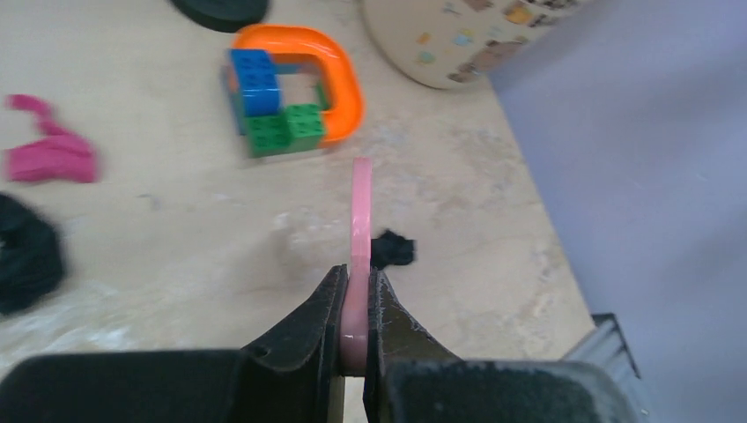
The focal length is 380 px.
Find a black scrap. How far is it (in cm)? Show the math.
Position in the image: (393, 248)
Endpoints: (392, 232), (392, 264)
Apparent size = 264 - 232 = 32 px
True size ≈ 3.5 cm
Distance = focal length · true size / apparent size = 380 · 3.5 / 32 = 41.6 cm
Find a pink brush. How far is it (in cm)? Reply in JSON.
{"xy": [353, 325], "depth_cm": 10.0}
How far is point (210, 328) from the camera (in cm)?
31.3
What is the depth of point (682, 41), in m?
0.403
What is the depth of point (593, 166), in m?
0.515
